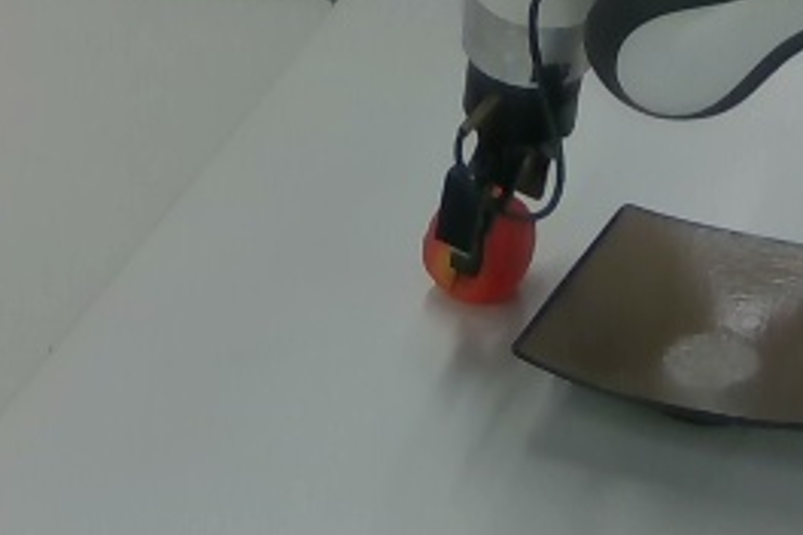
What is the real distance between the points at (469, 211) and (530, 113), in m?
0.075
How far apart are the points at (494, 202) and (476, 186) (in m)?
0.044
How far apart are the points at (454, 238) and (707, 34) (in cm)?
28.0
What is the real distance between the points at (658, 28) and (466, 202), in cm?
23.8
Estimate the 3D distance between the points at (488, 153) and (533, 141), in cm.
3.3
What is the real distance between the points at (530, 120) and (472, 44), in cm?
6.3
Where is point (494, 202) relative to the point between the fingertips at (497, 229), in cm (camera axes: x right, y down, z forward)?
-1.0, -1.1, -7.6
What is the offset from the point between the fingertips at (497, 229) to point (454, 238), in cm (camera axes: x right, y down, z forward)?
-3.7, 1.4, -8.0
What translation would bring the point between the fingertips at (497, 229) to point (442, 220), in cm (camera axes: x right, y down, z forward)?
-4.5, 0.3, -8.5
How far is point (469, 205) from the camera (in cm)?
120.5
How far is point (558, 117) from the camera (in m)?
1.186
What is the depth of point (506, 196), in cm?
123.1
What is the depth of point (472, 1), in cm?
113.6
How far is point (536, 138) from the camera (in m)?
1.193
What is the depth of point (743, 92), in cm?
102.5
